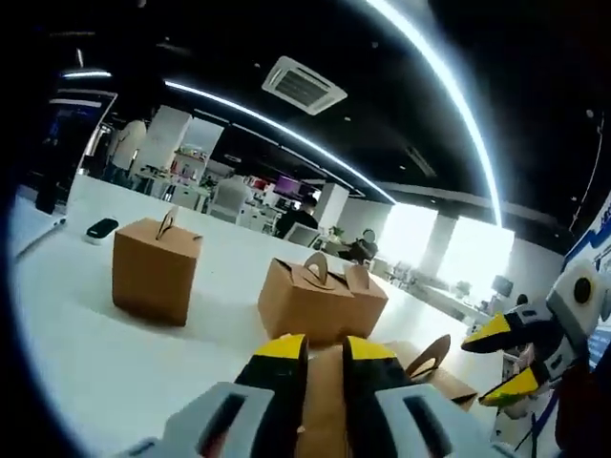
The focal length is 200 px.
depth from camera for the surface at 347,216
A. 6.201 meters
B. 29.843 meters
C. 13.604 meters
A. 6.201 meters

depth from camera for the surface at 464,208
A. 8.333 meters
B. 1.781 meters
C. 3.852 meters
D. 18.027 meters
C. 3.852 meters

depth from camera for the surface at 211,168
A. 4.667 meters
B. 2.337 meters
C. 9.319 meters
A. 4.667 meters

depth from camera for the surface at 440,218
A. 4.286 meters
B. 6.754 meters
A. 4.286 meters

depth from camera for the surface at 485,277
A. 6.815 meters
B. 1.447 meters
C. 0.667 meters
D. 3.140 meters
D. 3.140 meters

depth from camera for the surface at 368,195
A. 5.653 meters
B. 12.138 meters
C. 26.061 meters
A. 5.653 meters

